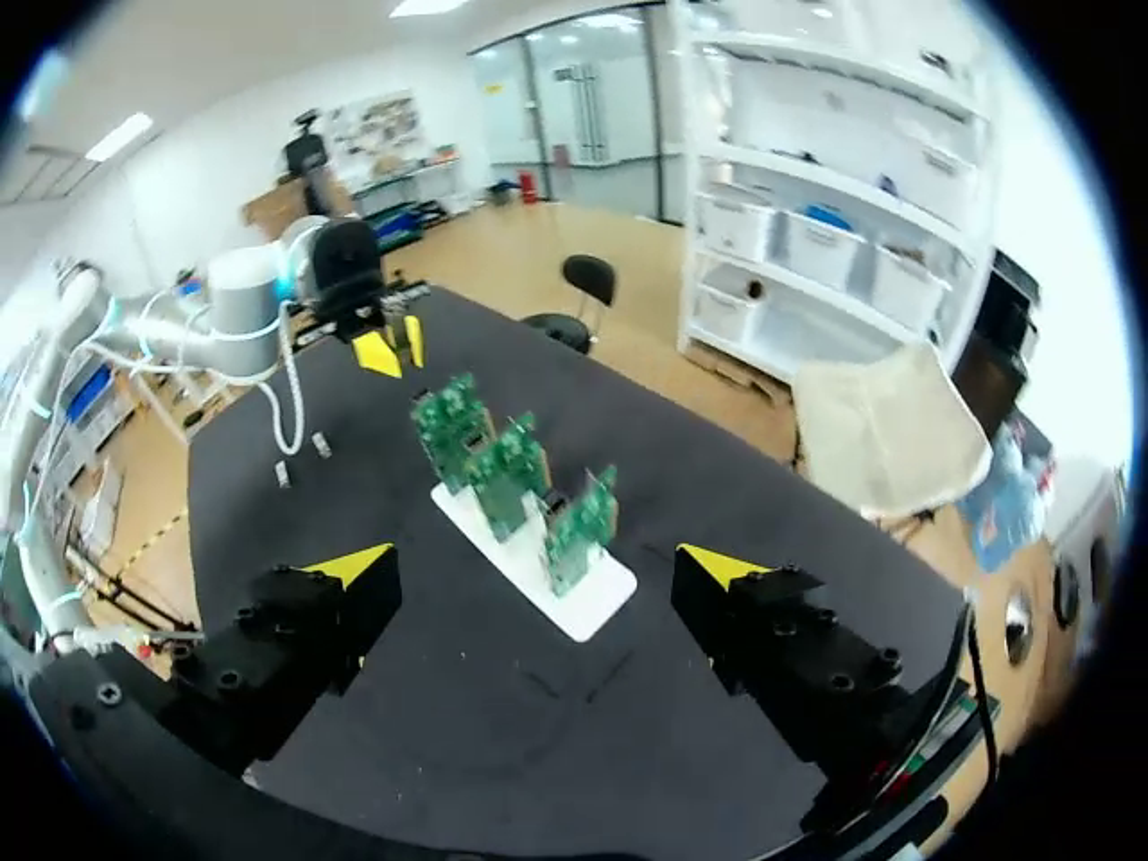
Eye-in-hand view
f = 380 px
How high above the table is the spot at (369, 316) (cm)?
19.7 cm
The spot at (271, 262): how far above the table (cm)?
26.5 cm
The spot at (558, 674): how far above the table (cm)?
0.0 cm
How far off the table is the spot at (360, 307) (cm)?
20.7 cm
